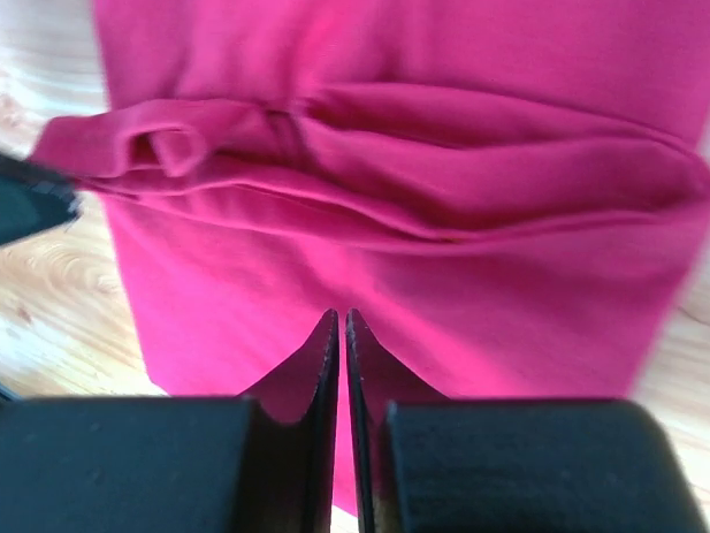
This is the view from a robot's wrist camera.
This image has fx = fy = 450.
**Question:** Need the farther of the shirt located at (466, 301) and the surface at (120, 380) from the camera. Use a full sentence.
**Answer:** Of the shirt located at (466, 301) and the surface at (120, 380), the camera is farther from the surface at (120, 380).

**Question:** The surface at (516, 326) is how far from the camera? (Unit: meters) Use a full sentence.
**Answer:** The estimated depth of the surface at (516, 326) from the camera is 0.138 meters.

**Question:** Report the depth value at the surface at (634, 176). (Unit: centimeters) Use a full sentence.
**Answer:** Measured from the camera, the surface at (634, 176) is 11.3 centimeters away.

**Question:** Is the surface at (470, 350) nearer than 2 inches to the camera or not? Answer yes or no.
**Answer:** No.

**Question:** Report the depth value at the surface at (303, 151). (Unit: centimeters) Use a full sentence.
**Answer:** Measured from the camera, the surface at (303, 151) is 15.2 centimeters away.

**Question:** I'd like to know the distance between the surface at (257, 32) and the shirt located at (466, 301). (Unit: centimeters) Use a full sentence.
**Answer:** The straight-line distance between the surface at (257, 32) and the shirt located at (466, 301) is 11.0 centimeters.

